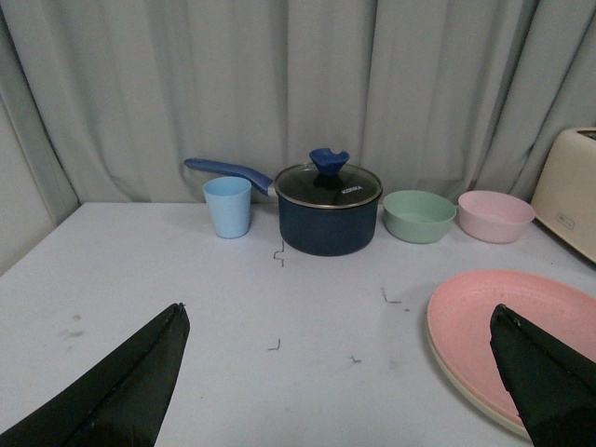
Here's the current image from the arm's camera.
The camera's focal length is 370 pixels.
Out of the spot at pixel <236, 98> and the spot at pixel <331, 410>, the one further from the camera is the spot at pixel <236, 98>.
Out of the spot at pixel <10, 188> and the spot at pixel <215, 358>, the one further from the camera is the spot at pixel <10, 188>.
Out of the spot at pixel <275, 286> and the spot at pixel <382, 330>, the one further from the camera is the spot at pixel <275, 286>.
In this image, the depth of the spot at pixel <521, 88> is roughly 0.572 m.
